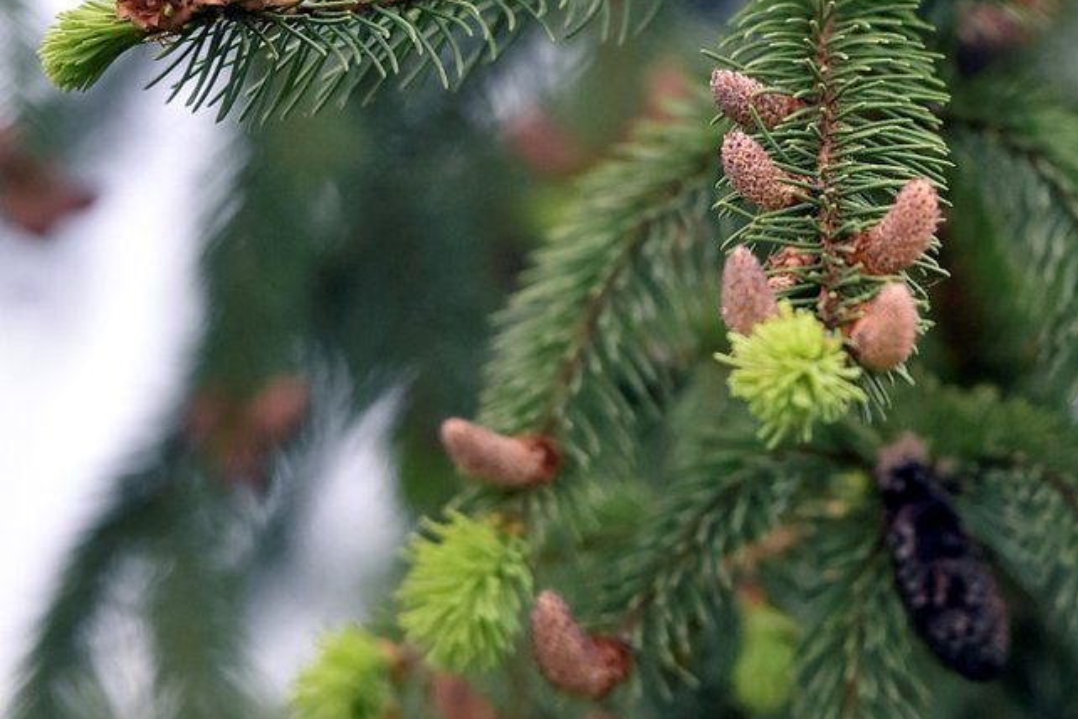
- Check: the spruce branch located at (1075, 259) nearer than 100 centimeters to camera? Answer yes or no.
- Yes
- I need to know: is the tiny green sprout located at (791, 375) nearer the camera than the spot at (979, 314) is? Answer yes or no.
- Yes
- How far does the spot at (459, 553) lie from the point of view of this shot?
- About 46.6 centimeters
